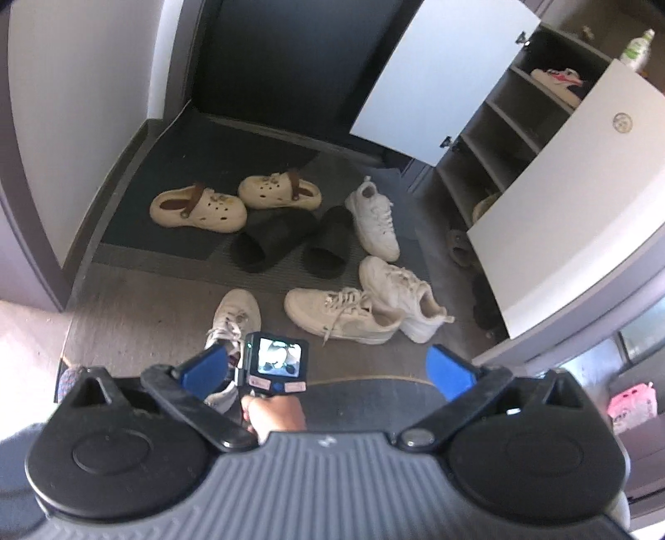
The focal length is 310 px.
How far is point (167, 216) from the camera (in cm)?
69.8
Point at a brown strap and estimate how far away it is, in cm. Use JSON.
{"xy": [197, 192], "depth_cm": 69.2}
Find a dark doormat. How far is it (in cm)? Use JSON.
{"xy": [197, 148], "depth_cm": 92.0}
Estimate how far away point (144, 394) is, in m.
0.077
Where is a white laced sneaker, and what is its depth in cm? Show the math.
Location: (349, 314)
Endpoints: (287, 314), (403, 317)
Size in the image = sqrt((403 - 287)**2 + (317 - 314)**2) = 116 px
Actual size ~ 27.6 cm
Depth = focal length * actual size / size in the image = 310 * 27.6 / 116 = 73.8 cm
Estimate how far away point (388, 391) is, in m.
0.712
